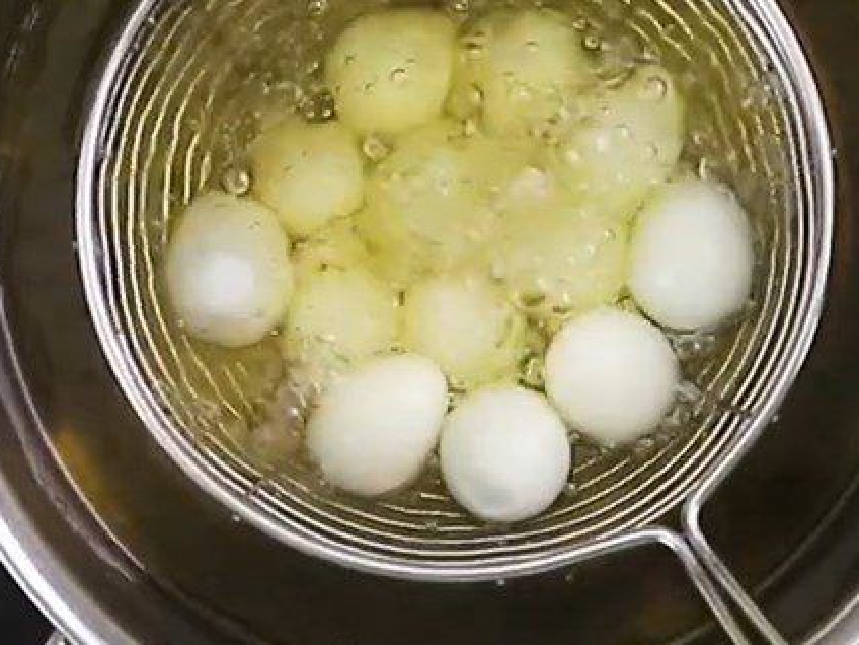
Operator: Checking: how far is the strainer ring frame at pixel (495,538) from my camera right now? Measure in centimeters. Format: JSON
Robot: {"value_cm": 58.0}
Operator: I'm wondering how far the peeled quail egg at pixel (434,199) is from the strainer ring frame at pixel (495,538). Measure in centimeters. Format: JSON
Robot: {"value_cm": 6.8}
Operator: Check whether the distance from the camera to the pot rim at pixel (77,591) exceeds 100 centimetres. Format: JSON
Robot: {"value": false}
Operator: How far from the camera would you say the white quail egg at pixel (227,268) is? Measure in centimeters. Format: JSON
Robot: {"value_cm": 57.6}
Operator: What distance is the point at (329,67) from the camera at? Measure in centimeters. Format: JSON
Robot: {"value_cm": 59.4}
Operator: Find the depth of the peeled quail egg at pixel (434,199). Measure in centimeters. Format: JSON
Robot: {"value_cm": 59.5}
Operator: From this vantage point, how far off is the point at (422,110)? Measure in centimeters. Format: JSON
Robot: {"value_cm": 59.2}
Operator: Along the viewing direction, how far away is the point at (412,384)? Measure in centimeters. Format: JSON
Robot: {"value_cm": 57.7}
